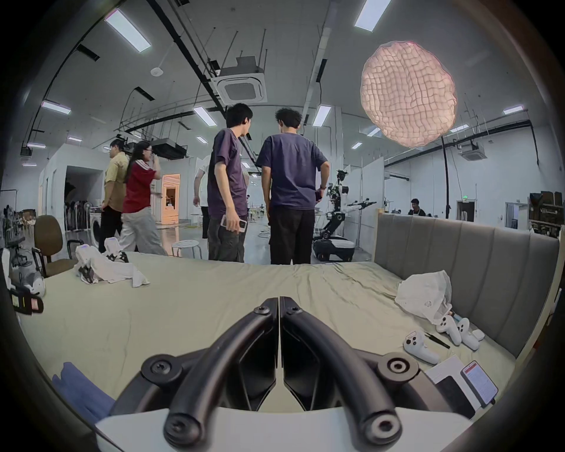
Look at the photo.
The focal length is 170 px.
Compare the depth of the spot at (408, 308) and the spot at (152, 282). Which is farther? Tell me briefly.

The spot at (152, 282), by depth.

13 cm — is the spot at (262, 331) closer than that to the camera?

Yep

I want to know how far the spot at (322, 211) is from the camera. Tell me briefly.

Approximately 448 cm.

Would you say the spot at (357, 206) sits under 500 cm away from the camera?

Yep

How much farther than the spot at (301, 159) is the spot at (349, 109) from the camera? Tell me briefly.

Close to 392 cm.

